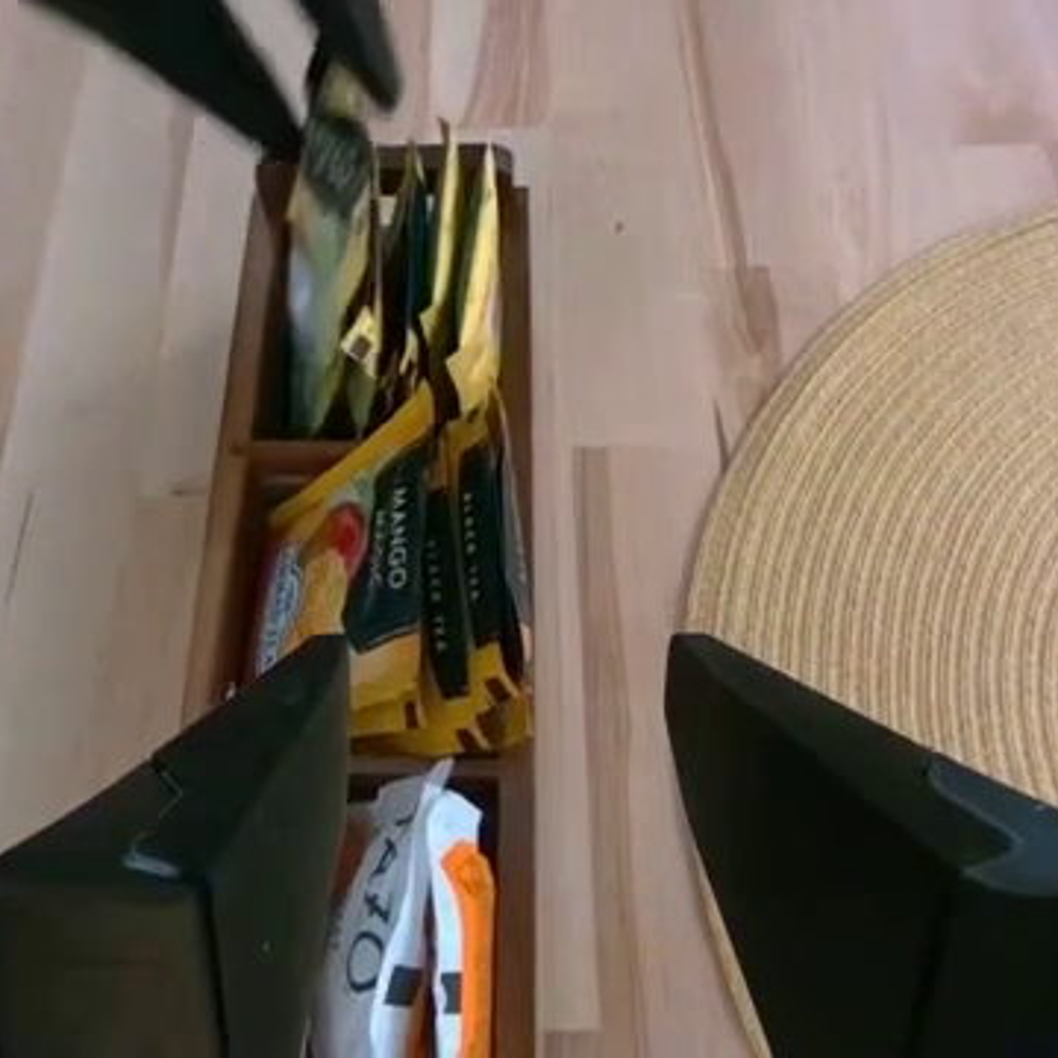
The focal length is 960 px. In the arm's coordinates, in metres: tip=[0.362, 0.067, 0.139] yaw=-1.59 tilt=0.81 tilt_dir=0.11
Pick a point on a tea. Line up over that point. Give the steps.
Tea: at (412, 574)
Going straight down, the gripper lands at: (551, 846)
Gap right in the image ≈ -0.024 m
Gap up in the image ≈ 0.042 m
Image right, in the arm's axes = (cos(yaw), sin(yaw)) = (cos(-1.59), sin(-1.59)) = (-0.019, -1.000)
Image up, in the arm's axes = (-sin(yaw), cos(yaw)) = (1.000, -0.019)
Move = gap right · image right + gap up · image up = -0.024 · (-0.019, -1.000) + 0.042 · (1.000, -0.019) = (0.042, 0.023) m
Goal = tip + move = (0.362, 0.067) + (0.042, 0.023) = (0.404, 0.090) m
Length of the move = √(0.042² + 0.023²) = 0.048 m
Already lined up (within 0.02 m)? 0.048 ≥ 0.02, so no
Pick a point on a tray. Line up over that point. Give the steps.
Tray: at (245, 442)
Going straight down, the gripper lands at: (551, 846)
Gap right in the image ≈ -0.067 m
Gap up in the image ≈ 0.084 m
Image right, in the arm's axes = (cos(yaw), sin(yaw)) = (cos(-1.59), sin(-1.59)) = (-0.019, -1.000)
Image up, in the arm's axes = (-sin(yaw), cos(yaw)) = (1.000, -0.019)
Move = gap right · image right + gap up · image up = -0.067 · (-0.019, -1.000) + 0.084 · (1.000, -0.019) = (0.085, 0.065) m
Goal = tip + move = (0.362, 0.067) + (0.085, 0.065) = (0.447, 0.132) m
Length of the move = √(0.085² + 0.065²) = 0.107 m
Already lined up (within 0.02 m)? 0.107 ≥ 0.02, so no
